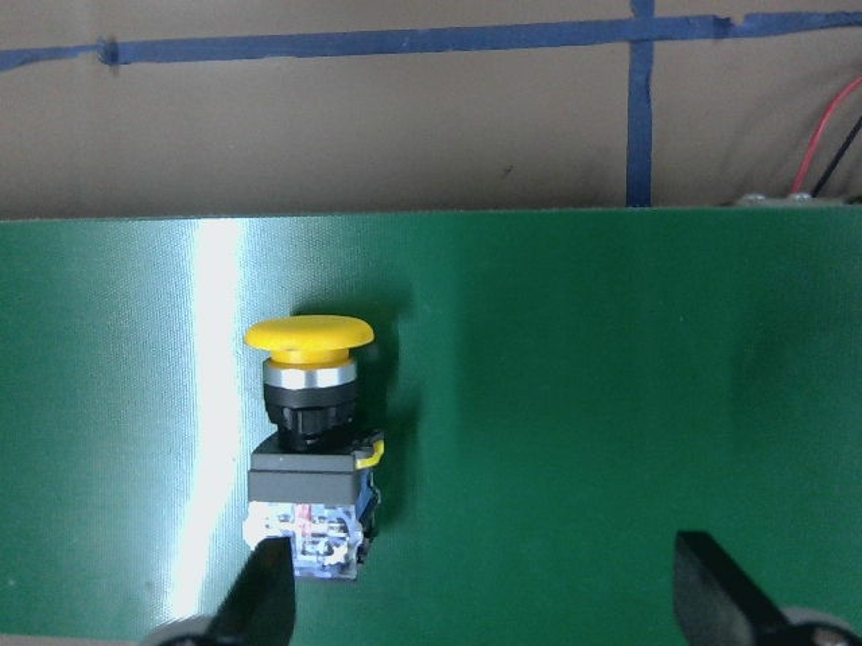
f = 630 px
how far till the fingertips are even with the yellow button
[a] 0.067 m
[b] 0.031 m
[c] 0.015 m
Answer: [b] 0.031 m
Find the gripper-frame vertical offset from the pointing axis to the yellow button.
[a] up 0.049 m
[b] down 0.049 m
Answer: [a] up 0.049 m
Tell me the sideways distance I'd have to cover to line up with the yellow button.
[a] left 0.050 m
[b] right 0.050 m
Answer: [a] left 0.050 m
